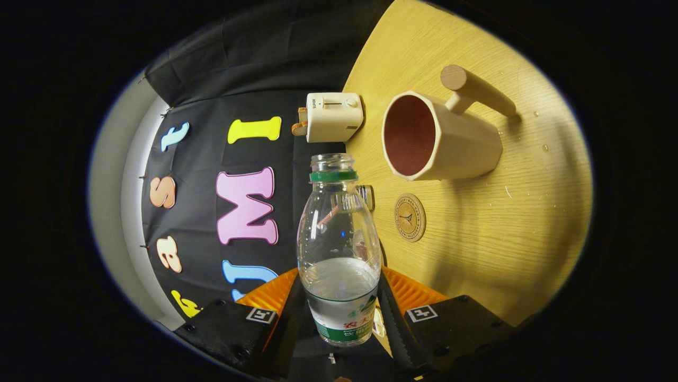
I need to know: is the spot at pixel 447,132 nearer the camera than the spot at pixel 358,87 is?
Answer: Yes.
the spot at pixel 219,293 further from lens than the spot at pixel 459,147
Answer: Yes.
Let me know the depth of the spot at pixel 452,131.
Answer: 8.7cm.
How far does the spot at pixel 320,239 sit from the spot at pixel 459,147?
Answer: 11.6cm.
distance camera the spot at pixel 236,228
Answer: 59.7cm.
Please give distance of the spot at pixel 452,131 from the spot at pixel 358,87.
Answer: 54.0cm.
